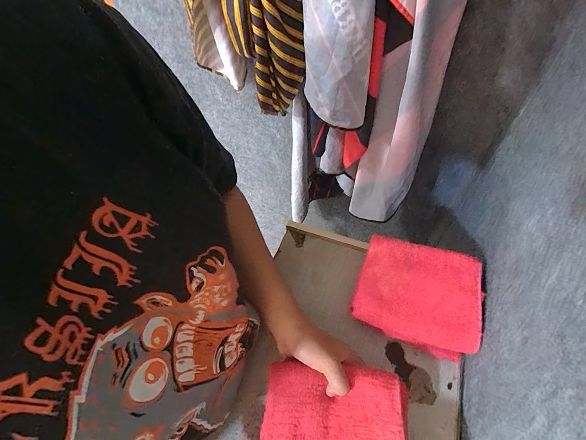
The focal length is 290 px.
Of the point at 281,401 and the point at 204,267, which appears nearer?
the point at 204,267

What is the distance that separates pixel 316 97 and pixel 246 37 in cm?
11.2

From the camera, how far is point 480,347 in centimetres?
33.6

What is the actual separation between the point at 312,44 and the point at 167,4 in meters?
0.352

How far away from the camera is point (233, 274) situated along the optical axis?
0.911ft

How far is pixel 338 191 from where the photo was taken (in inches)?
27.73

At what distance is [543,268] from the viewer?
260mm

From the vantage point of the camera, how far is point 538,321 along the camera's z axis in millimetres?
247

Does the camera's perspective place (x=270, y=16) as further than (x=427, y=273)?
No

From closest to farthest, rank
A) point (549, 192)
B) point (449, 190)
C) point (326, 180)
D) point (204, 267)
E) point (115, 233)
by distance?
point (115, 233) < point (204, 267) < point (549, 192) < point (449, 190) < point (326, 180)

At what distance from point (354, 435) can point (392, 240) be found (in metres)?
0.233

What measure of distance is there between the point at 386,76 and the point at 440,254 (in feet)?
0.820

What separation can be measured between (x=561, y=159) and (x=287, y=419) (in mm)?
376

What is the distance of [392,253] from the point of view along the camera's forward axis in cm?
39.8

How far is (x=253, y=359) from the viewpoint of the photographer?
39.6 centimetres

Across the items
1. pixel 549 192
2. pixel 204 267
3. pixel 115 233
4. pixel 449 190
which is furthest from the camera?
pixel 449 190

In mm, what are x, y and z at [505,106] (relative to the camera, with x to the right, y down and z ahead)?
(331, -178, 450)

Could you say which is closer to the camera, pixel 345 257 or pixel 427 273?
pixel 427 273

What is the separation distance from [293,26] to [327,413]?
1.444 ft

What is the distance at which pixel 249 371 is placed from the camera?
388 mm

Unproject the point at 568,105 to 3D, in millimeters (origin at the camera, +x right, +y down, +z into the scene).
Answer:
(285, -118, 298)

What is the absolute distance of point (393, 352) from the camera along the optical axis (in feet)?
1.292

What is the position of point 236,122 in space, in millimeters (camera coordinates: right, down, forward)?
(-133, -228, 675)
